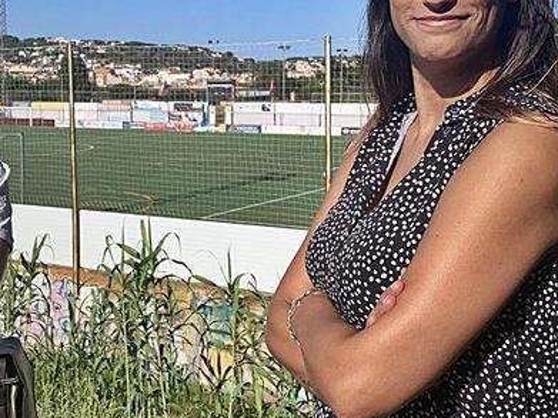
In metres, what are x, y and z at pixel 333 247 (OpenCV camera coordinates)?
(0.09, 0.06, 1.51)

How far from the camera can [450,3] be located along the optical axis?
1370 millimetres

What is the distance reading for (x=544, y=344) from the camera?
132 centimetres

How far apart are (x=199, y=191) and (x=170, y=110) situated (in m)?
11.3

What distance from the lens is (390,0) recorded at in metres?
1.48

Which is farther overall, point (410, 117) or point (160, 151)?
point (160, 151)

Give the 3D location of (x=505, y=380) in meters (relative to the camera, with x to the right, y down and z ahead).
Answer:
(0.30, 0.23, 1.31)

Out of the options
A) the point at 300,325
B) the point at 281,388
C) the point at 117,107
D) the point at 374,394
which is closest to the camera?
the point at 374,394

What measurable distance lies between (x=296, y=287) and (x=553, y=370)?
55cm

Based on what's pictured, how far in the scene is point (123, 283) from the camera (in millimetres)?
4743

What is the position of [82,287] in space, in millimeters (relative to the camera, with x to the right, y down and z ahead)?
(-1305, 520, 6191)

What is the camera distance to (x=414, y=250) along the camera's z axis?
1.32 metres

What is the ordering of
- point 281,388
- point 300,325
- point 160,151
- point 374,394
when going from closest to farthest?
point 374,394 → point 300,325 → point 281,388 → point 160,151

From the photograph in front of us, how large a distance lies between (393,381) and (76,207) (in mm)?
6179

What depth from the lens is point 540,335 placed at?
1.32 meters

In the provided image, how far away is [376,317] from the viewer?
1.30 m

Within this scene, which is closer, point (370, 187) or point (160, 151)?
point (370, 187)

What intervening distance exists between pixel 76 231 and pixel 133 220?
11.5ft

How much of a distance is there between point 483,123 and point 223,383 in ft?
11.6

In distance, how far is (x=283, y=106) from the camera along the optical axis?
30.9 ft

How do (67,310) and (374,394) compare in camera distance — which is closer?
(374,394)

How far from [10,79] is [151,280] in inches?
222

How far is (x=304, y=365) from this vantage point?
5.09 ft
